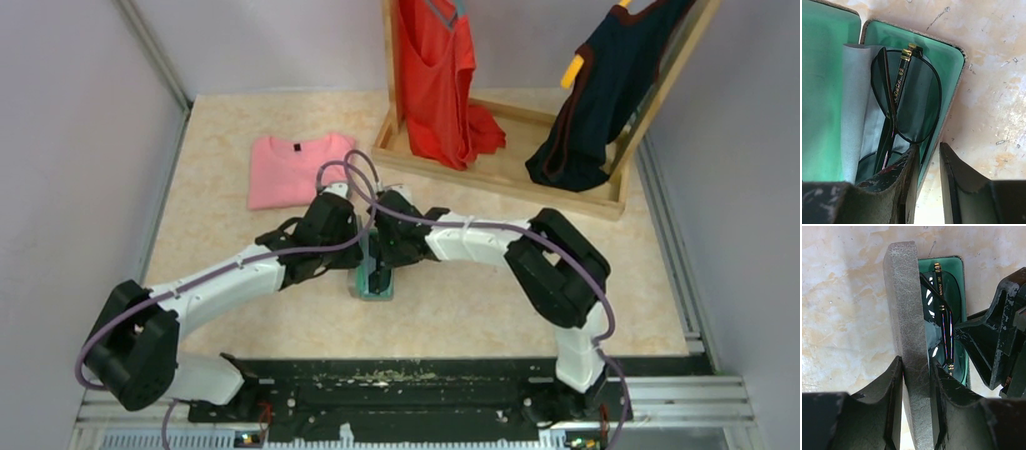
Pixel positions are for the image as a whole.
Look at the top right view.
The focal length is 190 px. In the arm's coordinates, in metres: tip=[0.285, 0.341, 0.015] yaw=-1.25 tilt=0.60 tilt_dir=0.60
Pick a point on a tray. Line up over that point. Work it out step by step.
Tray: pixel (950, 58)
Where the gripper would land: (929, 146)
Error right in the image ≈ 0.015 m
Error up in the image ≈ 0.064 m
Image right, in the arm's axes = (cos(yaw), sin(yaw)) = (cos(-1.25), sin(-1.25)) = (0.315, -0.949)
Image up, in the arm's axes = (-sin(yaw), cos(yaw)) = (0.949, 0.315)
Move = error right × image right + error up × image up = 0.015 × (0.315, -0.949) + 0.064 × (0.949, 0.315) = (0.065, 0.006) m
New position = tip + move = (0.285, 0.341) + (0.065, 0.006) = (0.350, 0.347) m
Length of the move = √(0.065² + 0.006²) = 0.065 m
Lined up already (within 0.02 m)? 0.065 ≥ 0.02, so no
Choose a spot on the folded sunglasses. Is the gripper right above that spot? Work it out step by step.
Folded sunglasses: pixel (906, 99)
Where the gripper would land: (929, 146)
Error right in the image ≈ -0.016 m
Error up in the image ≈ 0.037 m
Image right, in the arm's axes = (cos(yaw), sin(yaw)) = (cos(-1.25), sin(-1.25)) = (0.315, -0.949)
Image up, in the arm's axes = (-sin(yaw), cos(yaw)) = (0.949, 0.315)
Move = error right × image right + error up × image up = -0.016 × (0.315, -0.949) + 0.037 × (0.949, 0.315) = (0.030, 0.027) m
New position = tip + move = (0.285, 0.341) + (0.030, 0.027) = (0.315, 0.368) m
Length of the move = √(0.030² + 0.027²) = 0.040 m
Lined up (within 0.02 m)? 0.040 ≥ 0.02, so no
